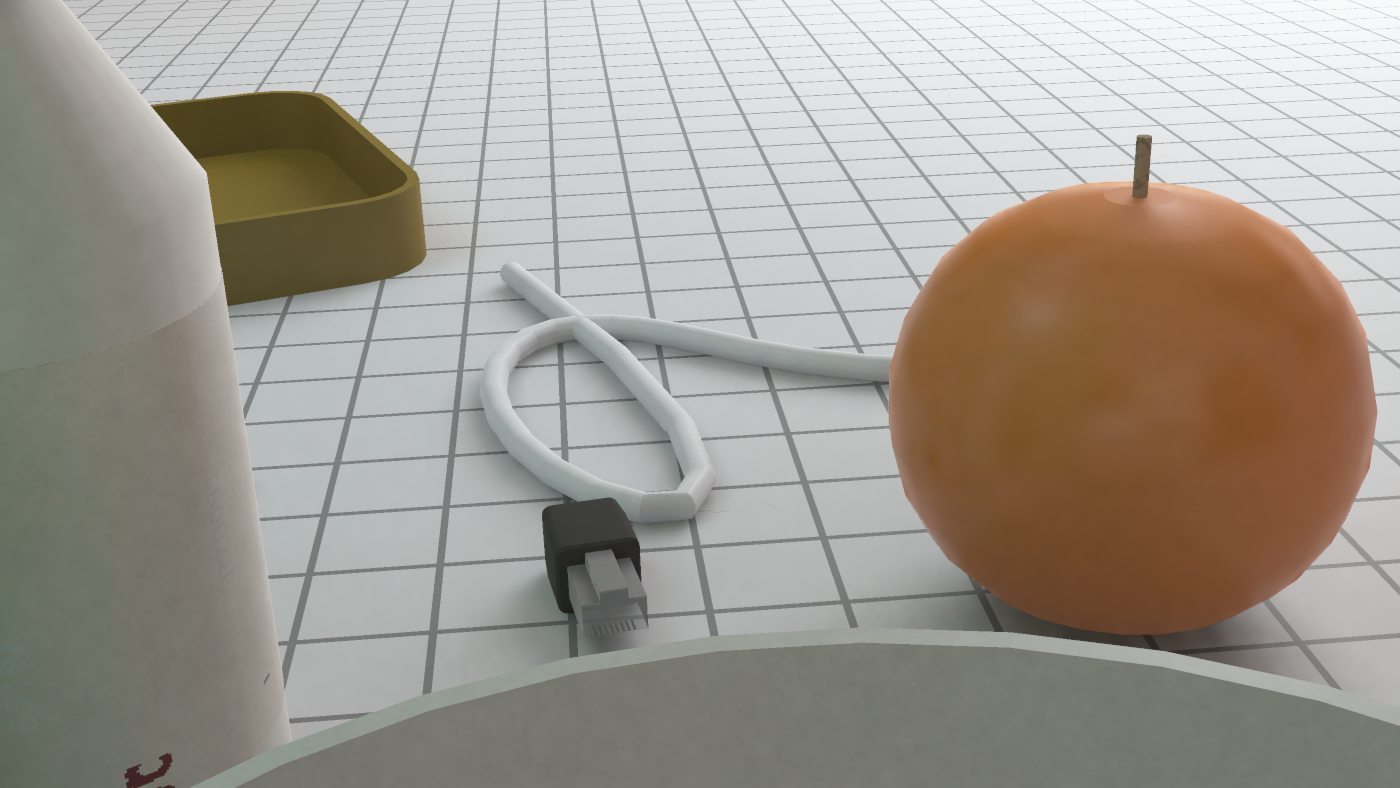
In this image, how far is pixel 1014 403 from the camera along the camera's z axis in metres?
0.260

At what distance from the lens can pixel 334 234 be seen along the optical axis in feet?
1.549

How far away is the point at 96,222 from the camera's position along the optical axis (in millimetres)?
203

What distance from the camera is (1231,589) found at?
0.266 m

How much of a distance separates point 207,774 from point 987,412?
0.129 meters

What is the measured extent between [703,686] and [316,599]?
161 mm

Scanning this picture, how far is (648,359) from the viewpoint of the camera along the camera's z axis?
1.380ft

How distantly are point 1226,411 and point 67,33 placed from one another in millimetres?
172

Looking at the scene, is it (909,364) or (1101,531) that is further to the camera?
(909,364)

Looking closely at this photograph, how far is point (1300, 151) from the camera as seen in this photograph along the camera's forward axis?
58.2cm

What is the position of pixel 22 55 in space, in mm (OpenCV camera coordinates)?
(-83, -41, 203)

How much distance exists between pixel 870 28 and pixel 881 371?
0.446 metres

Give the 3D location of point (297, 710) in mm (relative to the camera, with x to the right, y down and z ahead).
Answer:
(-68, 53, 280)

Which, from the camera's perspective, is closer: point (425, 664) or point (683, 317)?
point (425, 664)

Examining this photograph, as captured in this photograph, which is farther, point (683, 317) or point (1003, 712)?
point (683, 317)

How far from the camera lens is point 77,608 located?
0.215 meters

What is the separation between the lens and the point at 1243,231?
0.268 m
